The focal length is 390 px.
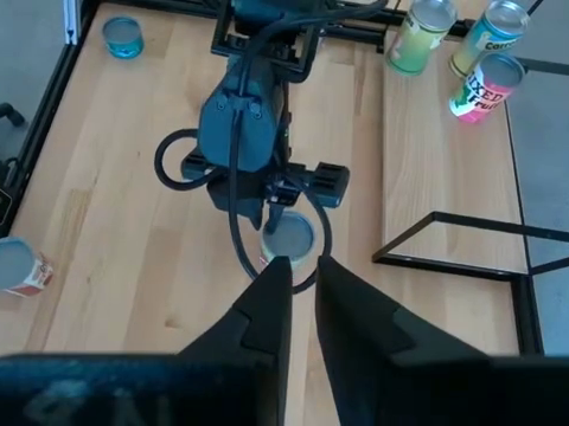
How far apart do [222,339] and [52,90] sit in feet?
2.223

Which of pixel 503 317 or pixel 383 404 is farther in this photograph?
pixel 503 317

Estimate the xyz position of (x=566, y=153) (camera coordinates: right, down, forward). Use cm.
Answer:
(126.9, -27.1, 180.7)

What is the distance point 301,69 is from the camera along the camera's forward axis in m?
0.309

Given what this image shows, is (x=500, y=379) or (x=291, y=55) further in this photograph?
(x=291, y=55)

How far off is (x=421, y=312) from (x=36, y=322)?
0.511 m

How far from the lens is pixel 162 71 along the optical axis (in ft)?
2.083

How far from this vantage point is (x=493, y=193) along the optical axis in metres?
0.583

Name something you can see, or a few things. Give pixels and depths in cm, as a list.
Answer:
- shelf [438,178]: 58.0 cm

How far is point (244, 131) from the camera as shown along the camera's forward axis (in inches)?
11.48

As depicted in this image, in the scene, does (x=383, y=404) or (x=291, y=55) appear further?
(x=291, y=55)

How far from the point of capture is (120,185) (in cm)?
55.0

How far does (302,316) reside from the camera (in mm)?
520

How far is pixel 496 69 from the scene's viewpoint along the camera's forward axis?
0.563 meters

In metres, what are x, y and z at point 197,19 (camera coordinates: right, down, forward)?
(-0.160, -0.354, 0.687)

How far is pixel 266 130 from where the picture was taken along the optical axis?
289 mm

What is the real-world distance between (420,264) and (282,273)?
50.9 cm

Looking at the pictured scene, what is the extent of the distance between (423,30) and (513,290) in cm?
39.6
